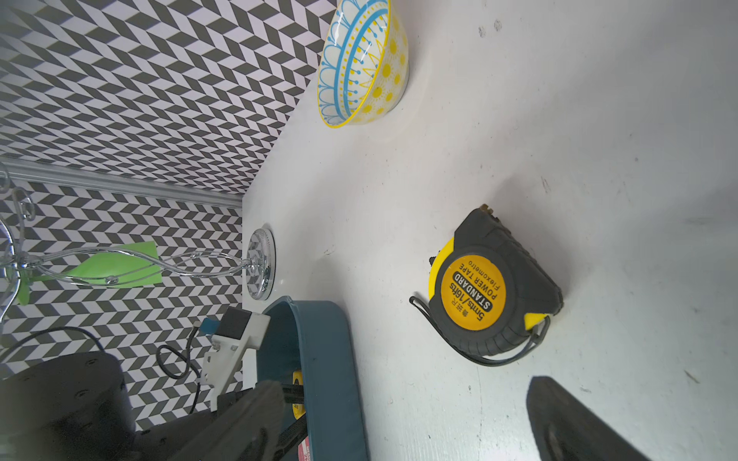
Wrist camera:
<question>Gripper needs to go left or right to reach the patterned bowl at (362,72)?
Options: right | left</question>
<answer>left</answer>
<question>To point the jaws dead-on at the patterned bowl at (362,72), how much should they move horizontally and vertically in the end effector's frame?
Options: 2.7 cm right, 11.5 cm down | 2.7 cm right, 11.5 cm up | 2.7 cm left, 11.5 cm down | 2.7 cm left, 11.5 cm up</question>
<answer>2.7 cm left, 11.5 cm up</answer>
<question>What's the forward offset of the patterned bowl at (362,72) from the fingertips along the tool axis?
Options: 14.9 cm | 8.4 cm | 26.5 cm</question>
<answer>26.5 cm</answer>
